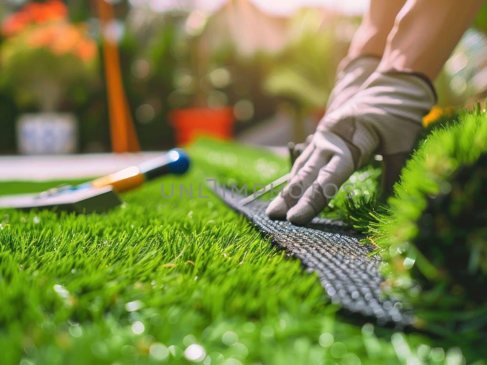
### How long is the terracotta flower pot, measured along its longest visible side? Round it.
It measures roughly 0.3 m.

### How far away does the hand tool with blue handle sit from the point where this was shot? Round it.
0.6 m, roughly.

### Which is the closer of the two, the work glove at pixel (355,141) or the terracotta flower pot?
the work glove

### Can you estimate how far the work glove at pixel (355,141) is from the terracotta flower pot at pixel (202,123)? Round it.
Best guess: 2.1 m.

